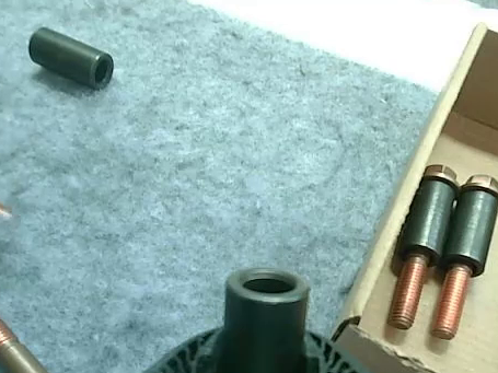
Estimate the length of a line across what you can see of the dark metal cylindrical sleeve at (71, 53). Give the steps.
Actual span: about 1.7 cm
Opposite edges: (63, 74), (78, 40)
Span in pixels = sqrt((78 - 63)^2 + (74 - 40)^2) = 37 px
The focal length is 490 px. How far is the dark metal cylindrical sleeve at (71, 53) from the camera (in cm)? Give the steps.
Distance from the camera = focal length * actual span / span in pixels = 490 * 1.7 / 37 = 22.5 cm
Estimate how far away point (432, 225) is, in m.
0.203
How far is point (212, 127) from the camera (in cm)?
23.7
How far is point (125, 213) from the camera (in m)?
0.211
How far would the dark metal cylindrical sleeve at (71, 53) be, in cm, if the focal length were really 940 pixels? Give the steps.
Distance from the camera = focal length * actual span / span in pixels = 940 * 1.7 / 37 = 43.2 cm
